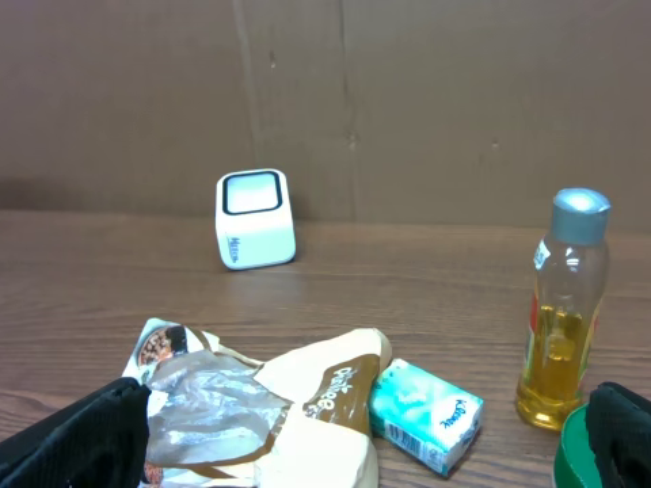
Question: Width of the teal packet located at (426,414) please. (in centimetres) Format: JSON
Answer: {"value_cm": 7}

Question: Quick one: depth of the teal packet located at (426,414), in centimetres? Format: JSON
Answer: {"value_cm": 29}

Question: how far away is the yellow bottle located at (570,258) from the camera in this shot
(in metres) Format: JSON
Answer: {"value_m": 0.26}

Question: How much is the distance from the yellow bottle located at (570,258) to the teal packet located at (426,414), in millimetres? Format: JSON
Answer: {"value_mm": 137}

